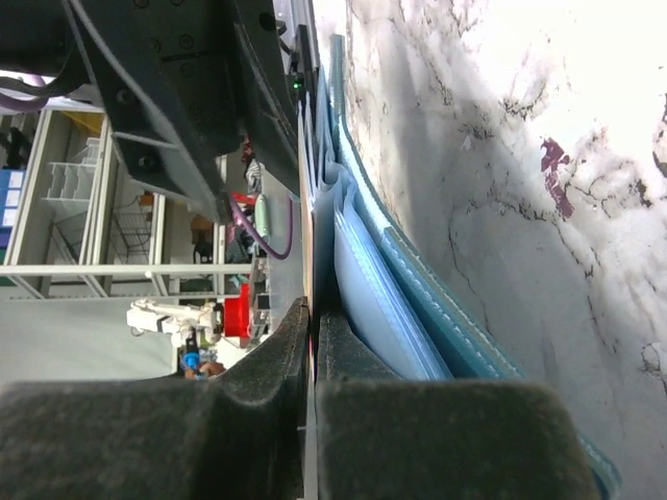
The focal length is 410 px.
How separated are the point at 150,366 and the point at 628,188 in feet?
9.050

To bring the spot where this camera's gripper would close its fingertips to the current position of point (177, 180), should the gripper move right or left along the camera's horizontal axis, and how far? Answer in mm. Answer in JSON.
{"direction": "left", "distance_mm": 65}

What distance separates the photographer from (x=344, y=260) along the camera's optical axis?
10.6cm

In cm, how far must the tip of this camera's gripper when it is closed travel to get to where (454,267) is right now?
6.2

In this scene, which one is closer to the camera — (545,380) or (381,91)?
(545,380)

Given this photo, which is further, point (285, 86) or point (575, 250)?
point (285, 86)

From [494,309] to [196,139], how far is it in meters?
0.127

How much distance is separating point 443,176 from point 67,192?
98.21 inches

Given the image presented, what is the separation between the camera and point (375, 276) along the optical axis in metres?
0.093

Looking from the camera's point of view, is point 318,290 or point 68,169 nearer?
point 318,290

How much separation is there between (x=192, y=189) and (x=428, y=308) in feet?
0.395

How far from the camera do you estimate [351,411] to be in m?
0.032

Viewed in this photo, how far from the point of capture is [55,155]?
7.438 feet

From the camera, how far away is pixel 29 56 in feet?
0.689

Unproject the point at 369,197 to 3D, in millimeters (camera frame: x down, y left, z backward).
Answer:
(-14, -8, -106)

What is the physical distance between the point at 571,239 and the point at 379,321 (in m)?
0.064

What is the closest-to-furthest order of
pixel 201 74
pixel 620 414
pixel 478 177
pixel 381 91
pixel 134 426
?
1. pixel 134 426
2. pixel 620 414
3. pixel 478 177
4. pixel 201 74
5. pixel 381 91

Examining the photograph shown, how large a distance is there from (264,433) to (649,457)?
9.6cm

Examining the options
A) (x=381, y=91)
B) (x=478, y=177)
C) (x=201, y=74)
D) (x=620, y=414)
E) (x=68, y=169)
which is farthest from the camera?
(x=68, y=169)

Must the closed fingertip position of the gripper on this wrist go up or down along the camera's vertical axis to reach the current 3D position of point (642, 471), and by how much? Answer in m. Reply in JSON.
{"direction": "down", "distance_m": 0.032}

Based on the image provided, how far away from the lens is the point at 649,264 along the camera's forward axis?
0.092 metres

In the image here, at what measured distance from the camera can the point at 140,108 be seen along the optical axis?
18.3 cm

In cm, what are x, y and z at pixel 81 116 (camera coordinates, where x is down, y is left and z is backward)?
(-81.4, 151.6, -240.1)

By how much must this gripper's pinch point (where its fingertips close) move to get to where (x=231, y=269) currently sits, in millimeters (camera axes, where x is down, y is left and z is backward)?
(64, 536, -1962)

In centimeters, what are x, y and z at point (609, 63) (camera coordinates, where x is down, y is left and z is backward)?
(-4.8, -6.9, -10.2)

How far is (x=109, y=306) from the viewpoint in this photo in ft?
8.260

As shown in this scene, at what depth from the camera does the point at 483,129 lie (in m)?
0.153
